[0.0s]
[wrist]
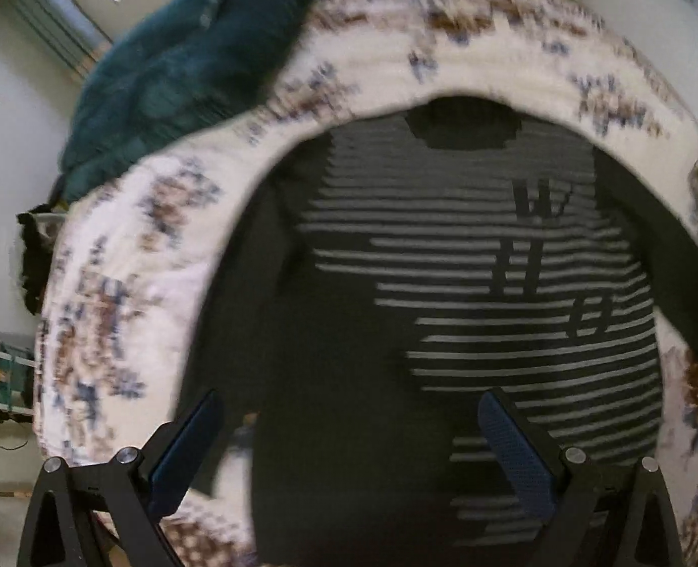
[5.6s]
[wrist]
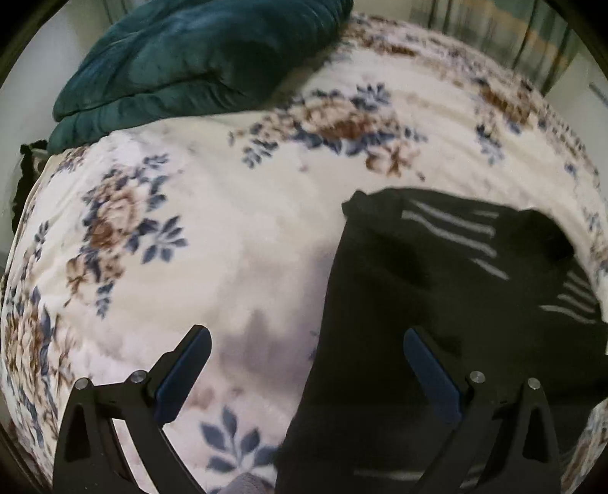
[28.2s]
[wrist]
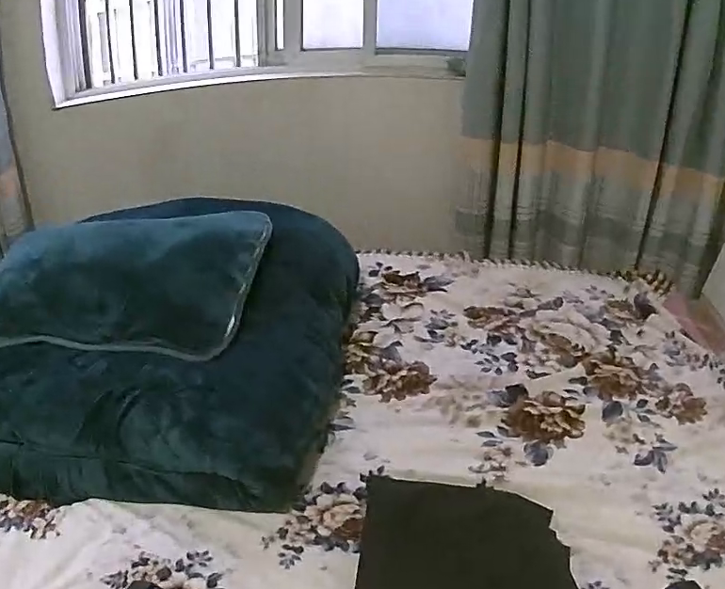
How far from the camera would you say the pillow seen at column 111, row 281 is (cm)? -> 110.2cm.
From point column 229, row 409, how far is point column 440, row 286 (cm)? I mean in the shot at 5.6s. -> 23.2cm.
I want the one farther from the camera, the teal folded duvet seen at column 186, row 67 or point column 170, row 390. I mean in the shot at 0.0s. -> The teal folded duvet seen at column 186, row 67.
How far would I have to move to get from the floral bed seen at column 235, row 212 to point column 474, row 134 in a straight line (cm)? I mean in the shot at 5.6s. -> 45.0cm.
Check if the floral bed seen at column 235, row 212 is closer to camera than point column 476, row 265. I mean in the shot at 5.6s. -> No.
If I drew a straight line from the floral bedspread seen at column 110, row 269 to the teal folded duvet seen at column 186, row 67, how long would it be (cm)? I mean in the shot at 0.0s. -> 48.1cm.
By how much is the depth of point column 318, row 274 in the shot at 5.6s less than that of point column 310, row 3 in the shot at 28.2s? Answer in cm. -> 149.2cm.
